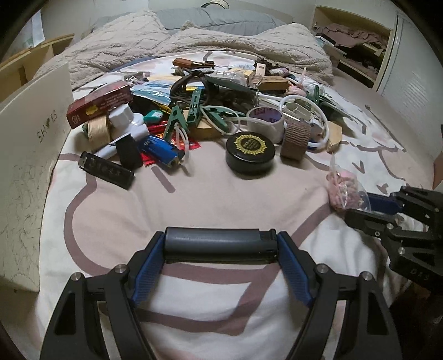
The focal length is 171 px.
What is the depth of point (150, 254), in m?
0.085
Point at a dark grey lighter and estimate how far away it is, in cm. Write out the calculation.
Location: (218, 245)
Opposite edges: (220, 263), (220, 228)
Apparent size = 263 − 228 = 35 px
Real size ≈ 2.3 cm
Depth = focal length × real size ÷ apparent size = 171 × 2.3 ÷ 35 = 11.2 cm
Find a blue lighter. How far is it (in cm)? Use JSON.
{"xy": [160, 151], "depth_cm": 15.5}
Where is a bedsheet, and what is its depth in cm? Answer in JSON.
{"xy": [193, 199], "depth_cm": 13.7}
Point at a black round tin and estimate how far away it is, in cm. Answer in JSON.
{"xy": [251, 153], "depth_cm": 15.1}
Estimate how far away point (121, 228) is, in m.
0.114
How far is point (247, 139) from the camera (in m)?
0.162
